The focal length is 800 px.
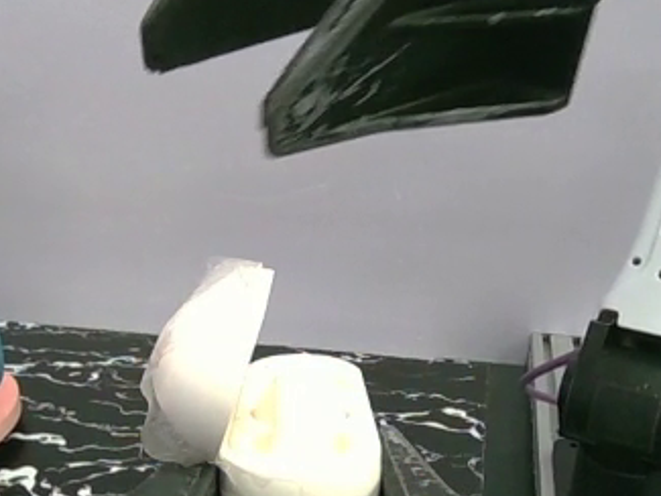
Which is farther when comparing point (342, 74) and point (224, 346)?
point (342, 74)

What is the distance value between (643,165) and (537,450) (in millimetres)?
292

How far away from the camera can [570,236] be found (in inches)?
30.36

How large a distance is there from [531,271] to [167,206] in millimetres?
374

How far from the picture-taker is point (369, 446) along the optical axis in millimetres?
116

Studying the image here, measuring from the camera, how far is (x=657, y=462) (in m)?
0.45

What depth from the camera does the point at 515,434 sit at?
25.52 inches

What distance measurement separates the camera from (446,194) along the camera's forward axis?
776 mm

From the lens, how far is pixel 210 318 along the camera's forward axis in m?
0.12

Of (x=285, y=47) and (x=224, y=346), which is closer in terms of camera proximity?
(x=224, y=346)

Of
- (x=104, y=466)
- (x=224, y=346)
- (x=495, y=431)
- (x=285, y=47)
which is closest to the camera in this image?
(x=224, y=346)

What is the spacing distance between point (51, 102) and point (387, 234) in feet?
1.20

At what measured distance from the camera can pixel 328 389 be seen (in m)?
0.13

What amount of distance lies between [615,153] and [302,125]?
63.4cm

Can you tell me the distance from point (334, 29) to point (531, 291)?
0.66m

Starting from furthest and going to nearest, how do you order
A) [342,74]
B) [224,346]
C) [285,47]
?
1. [285,47]
2. [342,74]
3. [224,346]

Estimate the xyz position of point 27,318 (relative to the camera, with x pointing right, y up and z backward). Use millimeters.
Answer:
(-351, -81, -905)

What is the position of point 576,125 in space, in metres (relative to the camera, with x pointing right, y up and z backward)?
(0.221, 0.109, -0.736)

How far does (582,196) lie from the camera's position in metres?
0.76

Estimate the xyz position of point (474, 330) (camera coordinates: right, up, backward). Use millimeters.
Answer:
(147, -85, -812)

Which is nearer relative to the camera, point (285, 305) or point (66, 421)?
point (66, 421)

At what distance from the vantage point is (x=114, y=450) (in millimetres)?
617

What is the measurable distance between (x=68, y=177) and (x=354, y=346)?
0.35m
